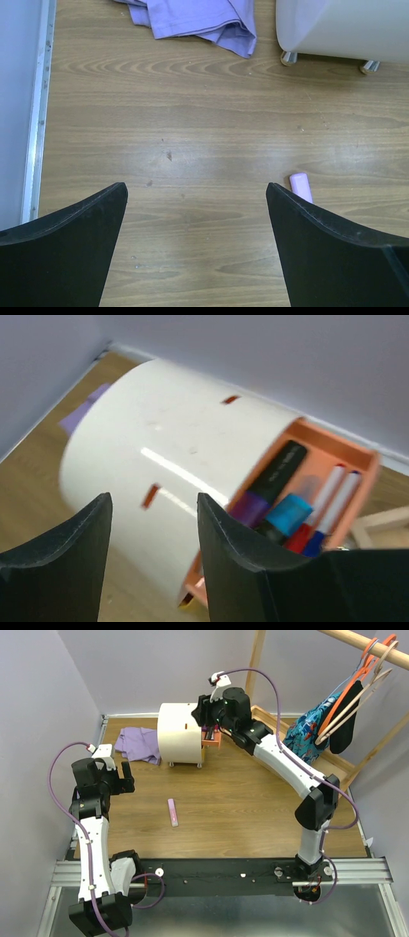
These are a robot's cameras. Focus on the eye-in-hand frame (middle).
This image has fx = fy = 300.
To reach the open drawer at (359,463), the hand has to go right.
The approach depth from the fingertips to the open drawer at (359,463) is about 9 centimeters.
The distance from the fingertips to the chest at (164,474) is 9 centimeters.
